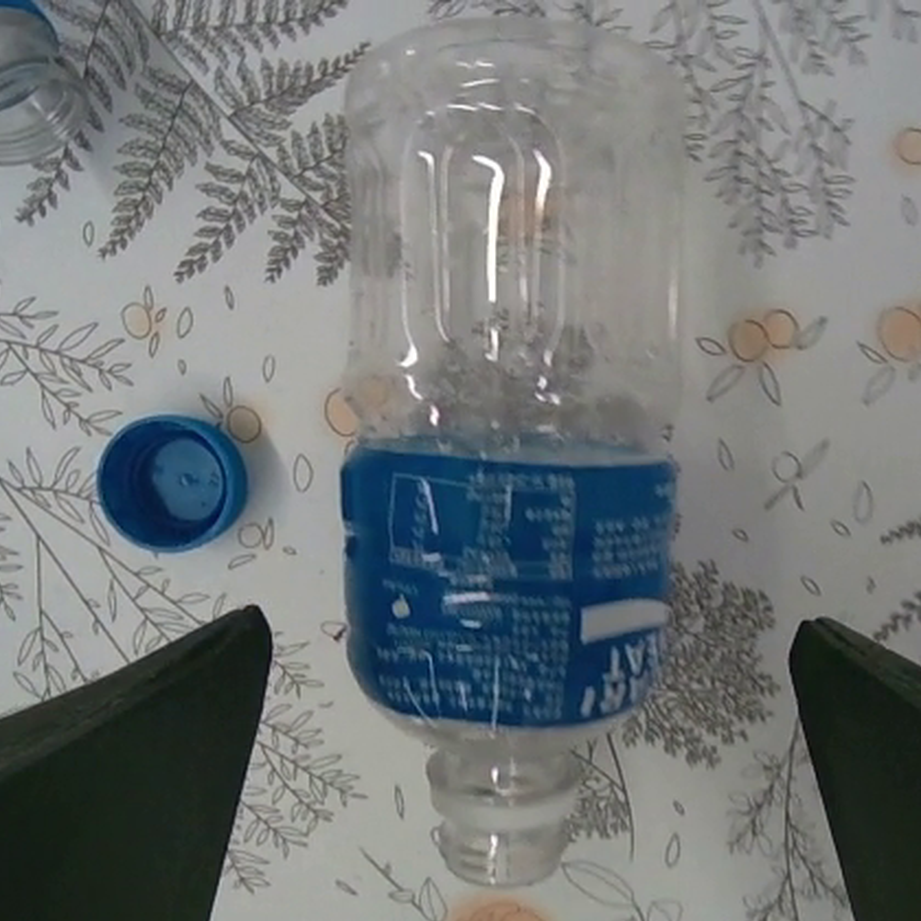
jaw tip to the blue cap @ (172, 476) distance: 10.5 cm
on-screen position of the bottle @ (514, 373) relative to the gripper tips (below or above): above
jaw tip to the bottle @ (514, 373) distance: 7.7 cm
